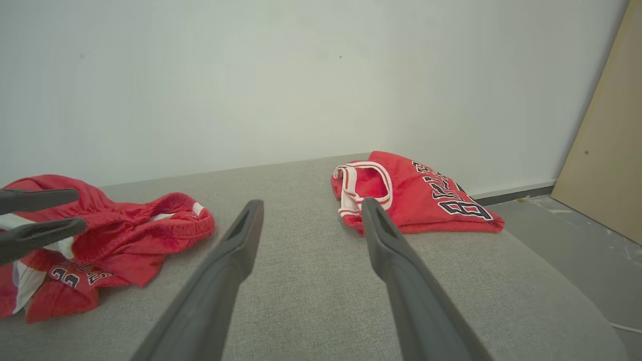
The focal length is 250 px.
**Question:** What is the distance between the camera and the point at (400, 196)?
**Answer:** It's about 12.7 inches away.

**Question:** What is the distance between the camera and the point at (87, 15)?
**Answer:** It's about 18.4 inches away.

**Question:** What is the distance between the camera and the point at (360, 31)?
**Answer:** It's about 23.0 inches away.

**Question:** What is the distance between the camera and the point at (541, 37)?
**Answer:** It's about 26.4 inches away.

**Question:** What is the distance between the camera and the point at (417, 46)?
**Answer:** It's about 24.5 inches away.

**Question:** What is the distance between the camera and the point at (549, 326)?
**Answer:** It's about 8.2 inches away.

